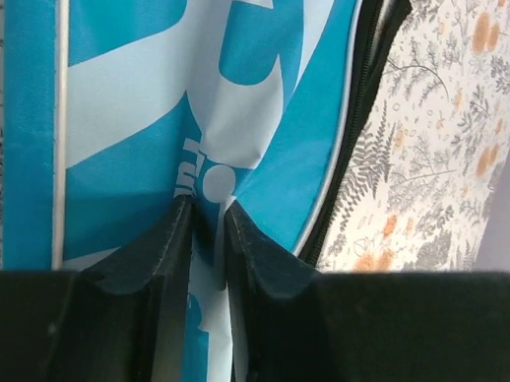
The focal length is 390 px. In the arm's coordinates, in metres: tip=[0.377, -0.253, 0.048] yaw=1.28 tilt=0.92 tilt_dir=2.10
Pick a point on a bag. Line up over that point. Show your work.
Bag: at (225, 57)
Going straight down, the gripper lands at: (162, 188)
Error right in the image ≈ 0.003 m
Error up in the image ≈ 0.056 m
Image right, in the arm's axes = (cos(yaw), sin(yaw)) = (cos(1.28), sin(1.28)) = (0.287, 0.958)
Image up, in the arm's axes = (-sin(yaw), cos(yaw)) = (-0.958, 0.287)
Move = error right * image right + error up * image up = 0.003 * (0.287, 0.958) + 0.056 * (-0.958, 0.287) = (-0.053, 0.019) m
Target = tip + move = (0.377, -0.253) + (-0.053, 0.019) = (0.324, -0.234) m
Distance to move = sqrt((-0.053)^2 + 0.019^2) = 0.056 m
Lined up before moving (within 0.02 m)? 0.056 >= 0.02, so no
